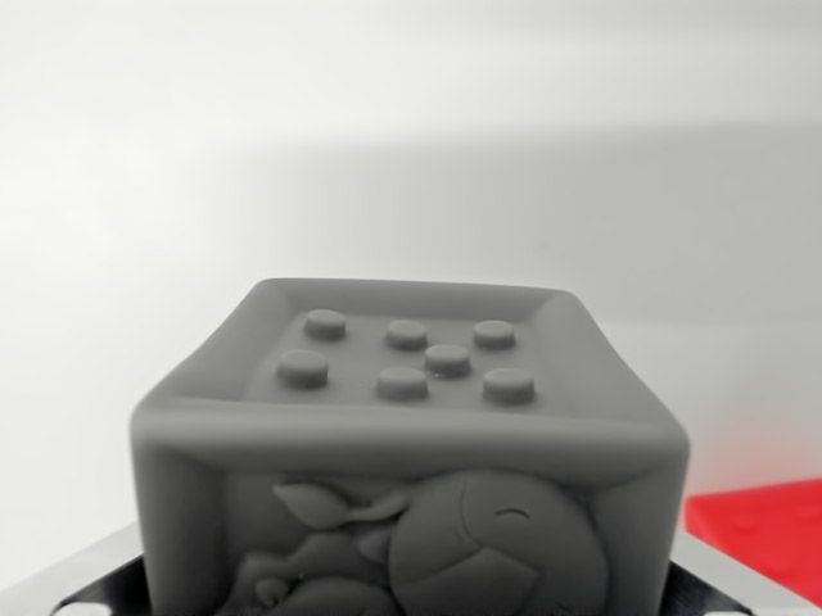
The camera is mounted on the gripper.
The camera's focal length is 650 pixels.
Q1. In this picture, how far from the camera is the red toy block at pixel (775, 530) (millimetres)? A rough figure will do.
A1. approximately 220 mm

